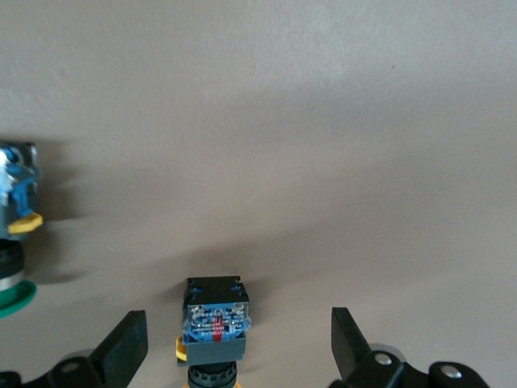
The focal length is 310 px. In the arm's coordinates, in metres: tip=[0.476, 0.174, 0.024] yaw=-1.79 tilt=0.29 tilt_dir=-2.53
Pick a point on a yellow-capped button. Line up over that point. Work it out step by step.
Yellow-capped button: pixel (215, 319)
Where the gripper would land: (238, 305)
Offset right in the picture ≈ -0.013 m
Offset up in the picture ≈ -0.007 m
Picture right, in the arm's axes = (cos(yaw), sin(yaw)) = (cos(-1.79), sin(-1.79)) = (-0.217, -0.976)
Picture up, in the arm's axes = (-sin(yaw), cos(yaw)) = (0.976, -0.217)
Move = offset right × picture right + offset up × picture up = -0.013 × (-0.217, -0.976) + (-0.007) × (0.976, -0.217) = (-0.004, 0.014) m
Goal = tip + move = (0.476, 0.174) + (-0.004, 0.014) = (0.472, 0.188) m
Length of the move = √((-0.004)² + 0.014²) = 0.015 m
Lined up before moving (within 0.02 m)? 0.015 < 0.02, so yes
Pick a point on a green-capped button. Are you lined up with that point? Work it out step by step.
Green-capped button: pixel (14, 242)
Where the gripper would land: (238, 305)
Offset right in the picture ≈ -0.102 m
Offset up in the picture ≈ 0.047 m
Picture right, in the arm's axes = (cos(yaw), sin(yaw)) = (cos(-1.79), sin(-1.79)) = (-0.217, -0.976)
Picture up, in the arm's axes = (-sin(yaw), cos(yaw)) = (0.976, -0.217)
Move = offset right × picture right + offset up × picture up = -0.102 × (-0.217, -0.976) + 0.047 × (0.976, -0.217) = (0.068, 0.089) m
Goal = tip + move = (0.476, 0.174) + (0.068, 0.089) = (0.544, 0.263) m
Length of the move = √(0.068² + 0.089²) = 0.112 m
Lined up (within 0.02 m)? 0.112 ≥ 0.02, so no
